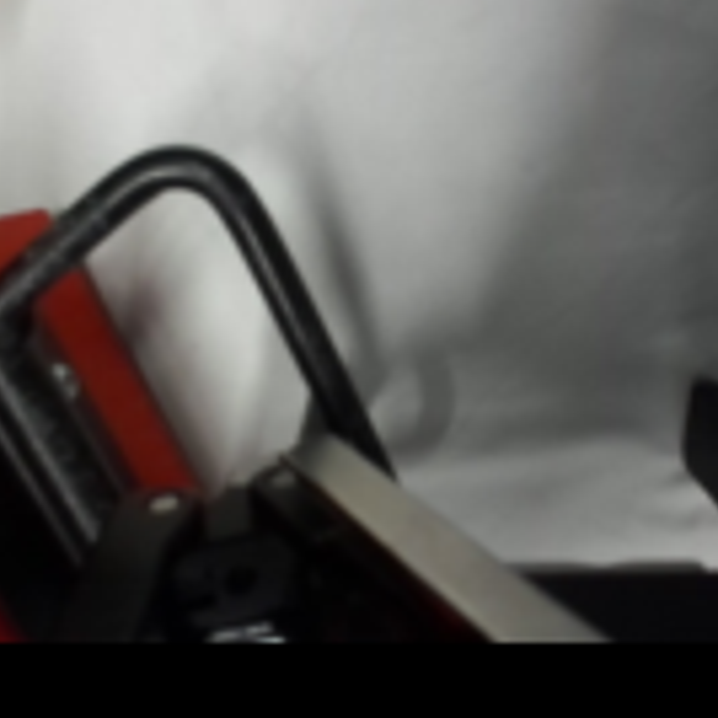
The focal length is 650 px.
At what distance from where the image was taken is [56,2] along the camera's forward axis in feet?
0.500

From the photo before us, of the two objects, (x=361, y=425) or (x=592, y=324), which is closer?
(x=361, y=425)

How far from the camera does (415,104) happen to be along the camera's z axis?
0.143 meters

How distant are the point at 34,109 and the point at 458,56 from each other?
0.107 meters

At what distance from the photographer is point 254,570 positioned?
10.3 cm

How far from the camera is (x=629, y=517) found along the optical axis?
0.168 metres

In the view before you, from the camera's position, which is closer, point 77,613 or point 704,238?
point 77,613

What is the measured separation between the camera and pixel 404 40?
13.8 cm

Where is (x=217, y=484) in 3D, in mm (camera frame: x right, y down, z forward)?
(-41, 36, 192)

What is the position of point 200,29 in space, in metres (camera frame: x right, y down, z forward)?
(-0.037, -0.077, 0.147)

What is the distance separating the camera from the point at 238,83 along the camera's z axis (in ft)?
0.491

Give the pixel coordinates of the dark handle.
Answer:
(190, 184)

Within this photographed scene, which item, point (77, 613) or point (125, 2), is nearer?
point (77, 613)

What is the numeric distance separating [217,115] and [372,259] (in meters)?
0.051

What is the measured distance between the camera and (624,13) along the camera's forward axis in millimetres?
127

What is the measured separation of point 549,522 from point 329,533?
95 mm

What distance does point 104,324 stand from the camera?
0.575 feet

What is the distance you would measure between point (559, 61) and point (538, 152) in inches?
0.76
